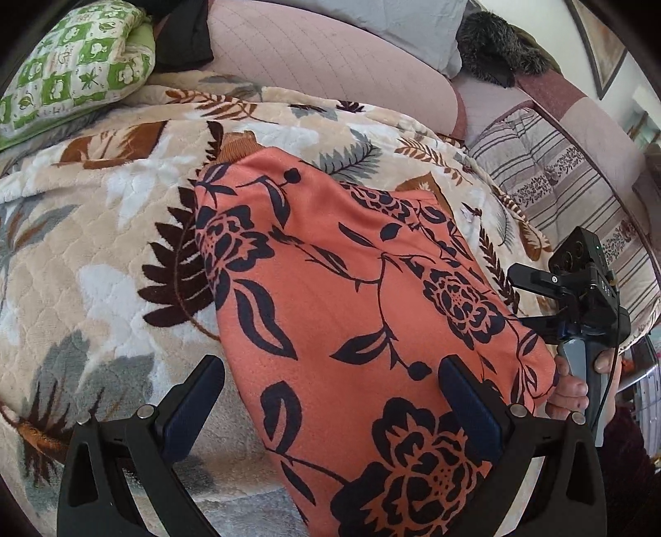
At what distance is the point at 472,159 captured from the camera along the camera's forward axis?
575 mm

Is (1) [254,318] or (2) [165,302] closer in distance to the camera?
(1) [254,318]

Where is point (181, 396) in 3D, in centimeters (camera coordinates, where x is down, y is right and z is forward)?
(4.1, -5.4, 7.4)

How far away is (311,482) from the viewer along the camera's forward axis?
0.072 meters

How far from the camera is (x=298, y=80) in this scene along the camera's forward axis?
33.2 cm

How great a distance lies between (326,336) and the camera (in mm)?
106

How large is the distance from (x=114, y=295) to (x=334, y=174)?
24.1 centimetres

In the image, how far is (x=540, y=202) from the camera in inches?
18.54

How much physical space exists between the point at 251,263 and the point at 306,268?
2.7cm

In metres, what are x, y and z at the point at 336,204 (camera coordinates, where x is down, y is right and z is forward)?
(-0.054, 0.004, 0.169)

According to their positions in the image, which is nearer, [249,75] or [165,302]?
[165,302]

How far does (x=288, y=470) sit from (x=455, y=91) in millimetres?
855

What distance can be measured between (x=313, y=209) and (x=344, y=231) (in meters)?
0.025

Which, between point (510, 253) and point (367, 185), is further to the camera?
point (510, 253)

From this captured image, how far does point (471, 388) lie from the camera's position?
78 mm

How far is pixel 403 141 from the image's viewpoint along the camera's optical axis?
408 mm

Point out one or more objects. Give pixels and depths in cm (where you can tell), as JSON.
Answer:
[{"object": "leaf-patterned blanket", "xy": [103, 231]}, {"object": "brown ribbed cuff", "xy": [238, 147]}, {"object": "pink quilted cushion", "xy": [331, 54]}, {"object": "orange garment", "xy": [351, 314], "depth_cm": 11.9}, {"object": "green-and-white pillow", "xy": [79, 62]}, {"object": "striped quilt", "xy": [558, 178]}]

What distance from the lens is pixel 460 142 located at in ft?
1.869
